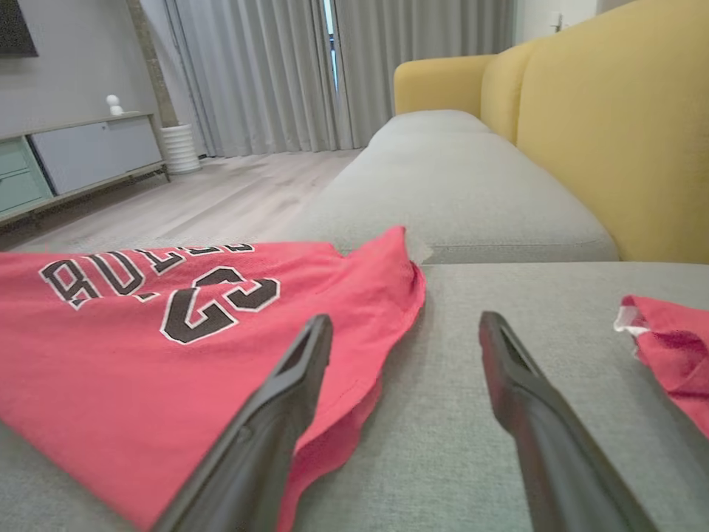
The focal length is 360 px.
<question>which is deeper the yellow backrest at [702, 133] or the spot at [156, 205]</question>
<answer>spot at [156, 205]</answer>
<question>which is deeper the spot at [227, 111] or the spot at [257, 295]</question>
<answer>spot at [227, 111]</answer>
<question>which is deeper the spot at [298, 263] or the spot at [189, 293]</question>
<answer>spot at [298, 263]</answer>
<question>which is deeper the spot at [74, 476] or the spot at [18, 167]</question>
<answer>spot at [18, 167]</answer>
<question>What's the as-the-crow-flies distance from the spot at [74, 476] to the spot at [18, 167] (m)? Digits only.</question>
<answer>2.338</answer>
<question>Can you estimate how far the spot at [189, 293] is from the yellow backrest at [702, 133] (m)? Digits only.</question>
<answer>0.580</answer>
